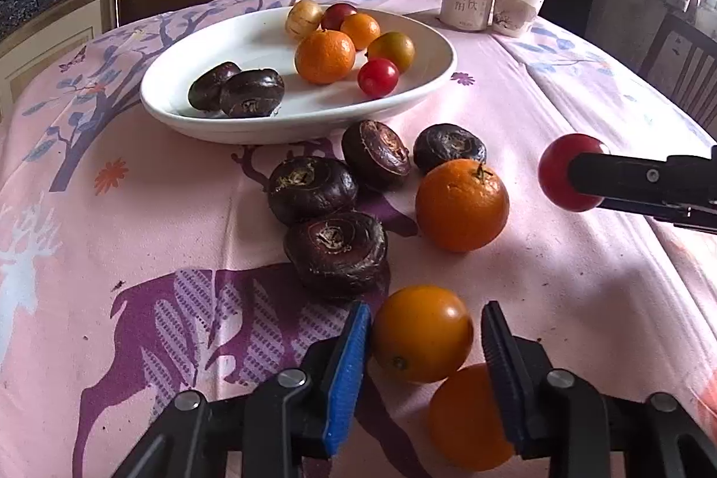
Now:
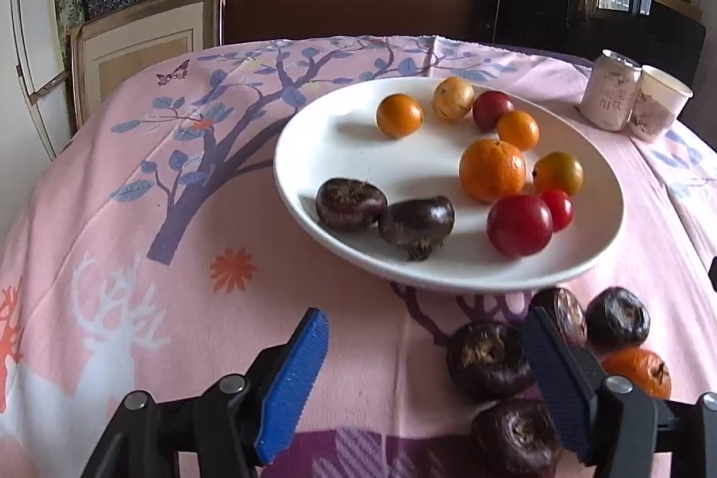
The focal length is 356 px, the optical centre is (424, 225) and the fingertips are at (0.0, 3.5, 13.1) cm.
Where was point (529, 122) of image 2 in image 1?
[369, 21]
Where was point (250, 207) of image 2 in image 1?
[128, 130]
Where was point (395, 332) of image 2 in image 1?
[231, 189]
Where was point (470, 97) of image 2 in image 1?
[318, 13]
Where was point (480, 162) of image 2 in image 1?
[308, 47]
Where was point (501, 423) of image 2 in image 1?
[305, 231]
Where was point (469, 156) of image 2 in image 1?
[301, 47]
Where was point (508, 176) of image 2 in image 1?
[332, 53]
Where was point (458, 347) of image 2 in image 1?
[274, 180]
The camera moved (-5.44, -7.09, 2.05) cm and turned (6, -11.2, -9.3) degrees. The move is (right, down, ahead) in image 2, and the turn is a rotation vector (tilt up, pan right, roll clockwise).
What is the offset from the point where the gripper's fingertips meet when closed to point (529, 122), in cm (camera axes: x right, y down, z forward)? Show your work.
Same point in image 1: (369, 21)
Lens distortion: too large to triangulate
Depth ≈ 28.4 cm
Right of the camera ≈ 8.9 cm
Down from the camera ≈ -8.7 cm
Offset = (right, down, depth) - fingertips = (8.9, -8.7, 28.4) - (0.0, 3.5, 13.1) = (8.9, -12.2, 15.3) cm
Is that point where the fingertips would close? no
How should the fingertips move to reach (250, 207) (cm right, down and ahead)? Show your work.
Same point in image 1: (128, 130)
Lens distortion: too large to triangulate
Depth ≈ 22.7 cm
Right of the camera ≈ -12.1 cm
Down from the camera ≈ -1.3 cm
Offset = (right, down, depth) - fingertips = (-12.1, -1.3, 22.7) - (0.0, 3.5, 13.1) = (-12.1, -4.8, 9.6) cm
Is that point where the fingertips would close? no
